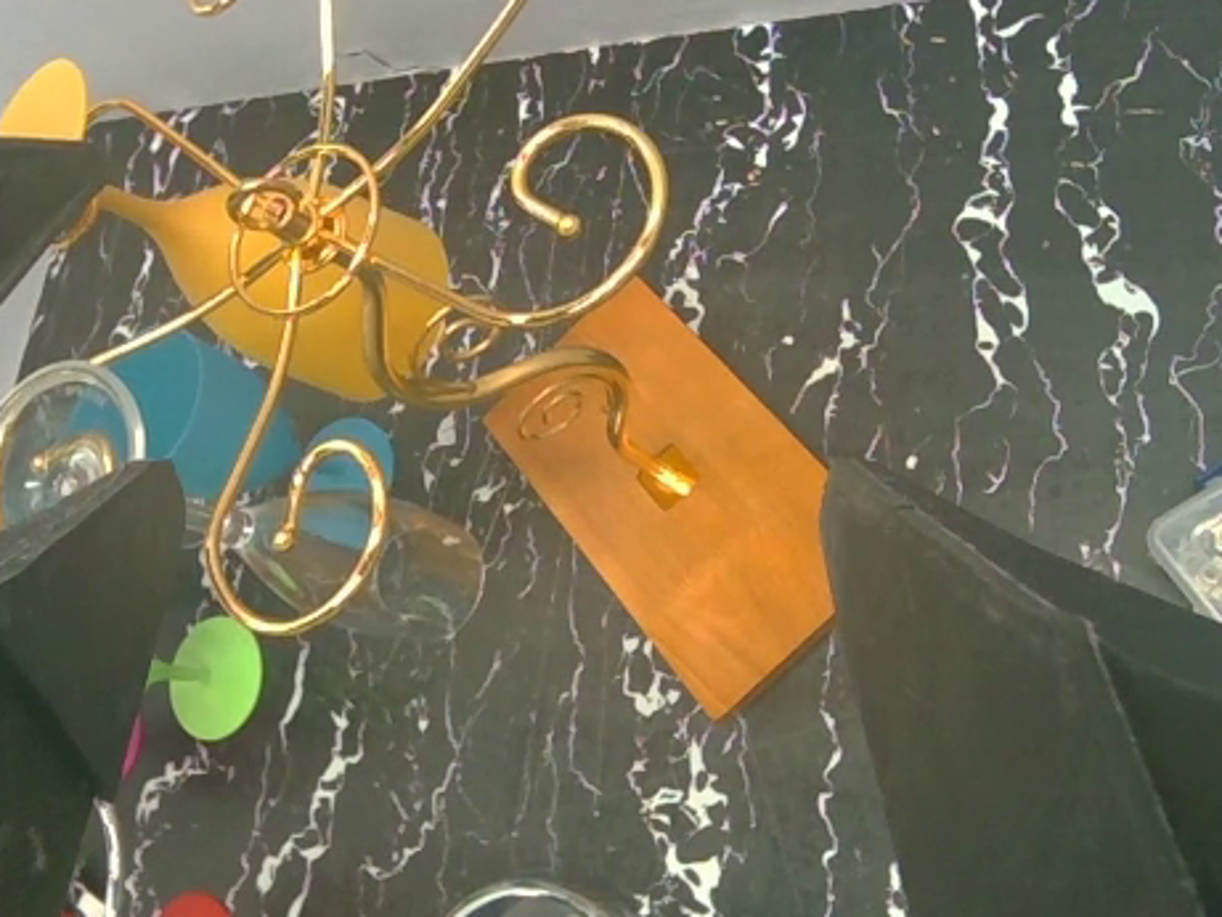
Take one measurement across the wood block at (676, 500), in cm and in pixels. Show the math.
True size ≈ 11.7 cm
Endpoints: (595, 564), (777, 422)
Apparent size = √((777 - 595)² + (564 - 422)²) = 231 px
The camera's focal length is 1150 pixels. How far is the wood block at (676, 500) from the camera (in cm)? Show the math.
Depth = focal length · true size / apparent size = 1150 · 11.7 / 231 = 58.2 cm
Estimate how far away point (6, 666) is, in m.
0.099
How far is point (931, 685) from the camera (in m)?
0.111
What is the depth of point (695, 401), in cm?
59.4
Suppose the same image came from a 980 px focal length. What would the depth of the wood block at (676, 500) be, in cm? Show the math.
Depth = focal length · true size / apparent size = 980 · 11.7 / 231 = 49.6 cm
